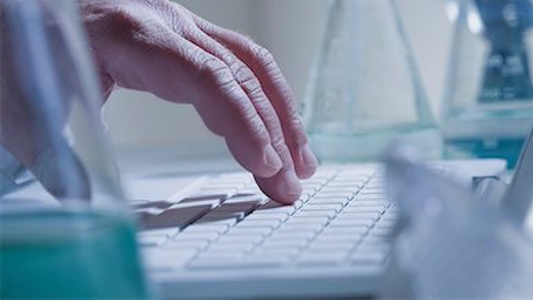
- Which one is closer up, the laptop keyboard at pixel [270, 226] or the glass flask at pixel [500, 44]? Answer in a sentence.
- Between the laptop keyboard at pixel [270, 226] and the glass flask at pixel [500, 44], the lens is nearest to the laptop keyboard.
